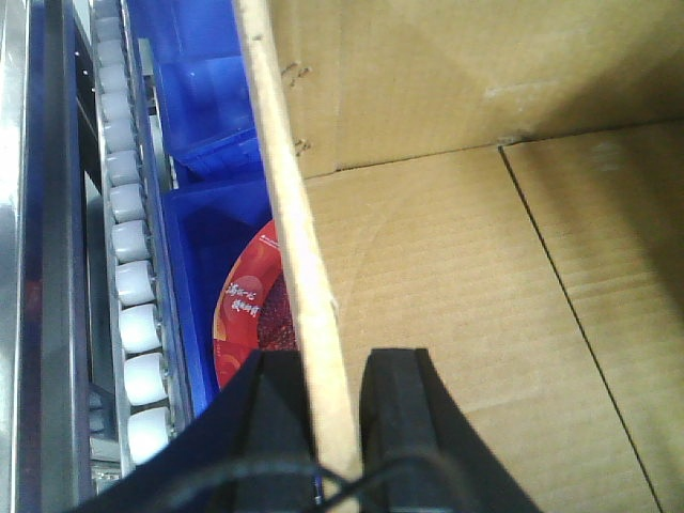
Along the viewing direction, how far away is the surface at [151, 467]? around 74 mm
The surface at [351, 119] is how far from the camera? around 287 mm
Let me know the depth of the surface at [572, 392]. around 288 mm
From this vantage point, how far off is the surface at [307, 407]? around 92 mm
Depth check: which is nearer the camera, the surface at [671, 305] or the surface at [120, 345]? the surface at [671, 305]
